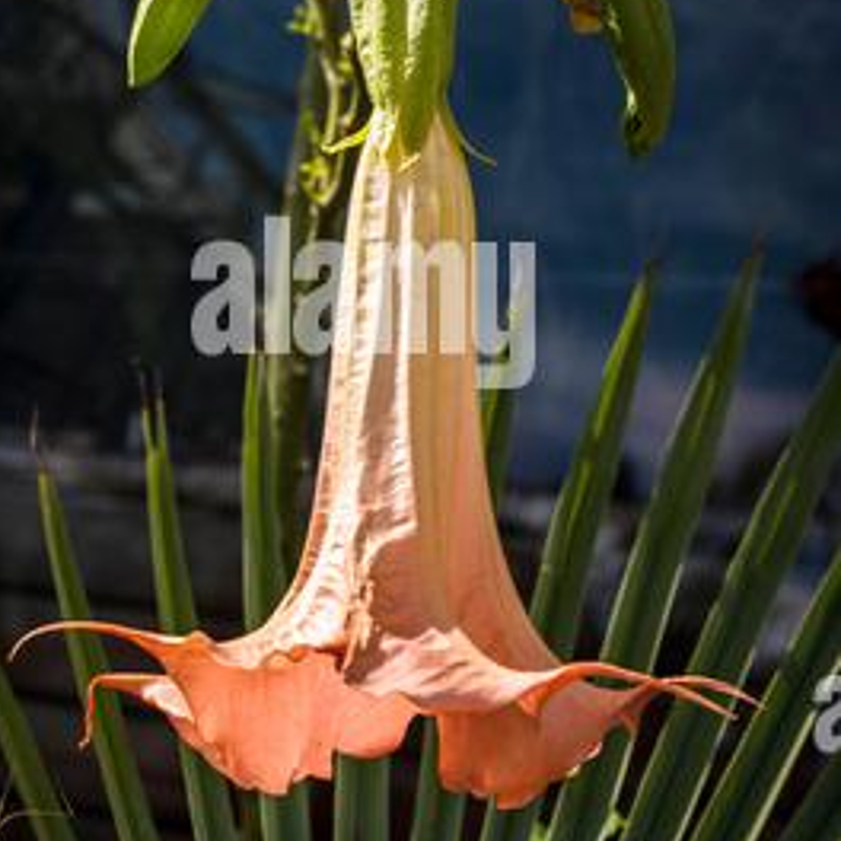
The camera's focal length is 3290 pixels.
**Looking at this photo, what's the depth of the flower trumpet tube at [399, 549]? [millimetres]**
872 millimetres.

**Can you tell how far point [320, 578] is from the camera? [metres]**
0.877 metres.

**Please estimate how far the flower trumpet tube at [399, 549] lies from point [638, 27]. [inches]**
6.0 inches.

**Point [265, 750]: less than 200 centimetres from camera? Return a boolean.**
True

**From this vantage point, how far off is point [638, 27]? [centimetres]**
86.9 centimetres.

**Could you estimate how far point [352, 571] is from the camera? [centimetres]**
87.2 centimetres.

